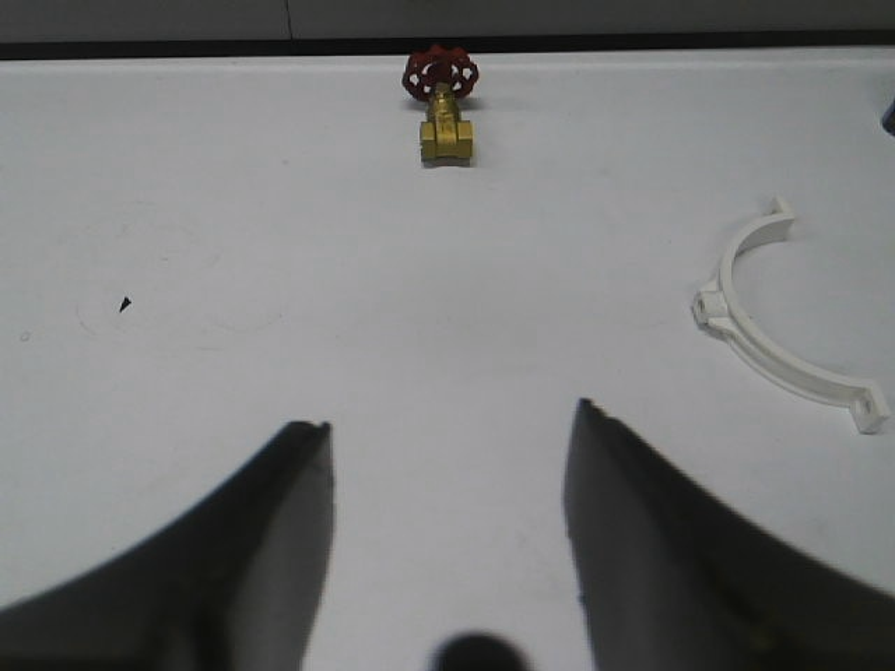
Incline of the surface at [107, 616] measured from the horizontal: 50°
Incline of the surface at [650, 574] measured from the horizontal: 83°
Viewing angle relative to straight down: 34°
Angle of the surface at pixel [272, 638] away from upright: 5°
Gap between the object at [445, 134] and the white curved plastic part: 7 inches
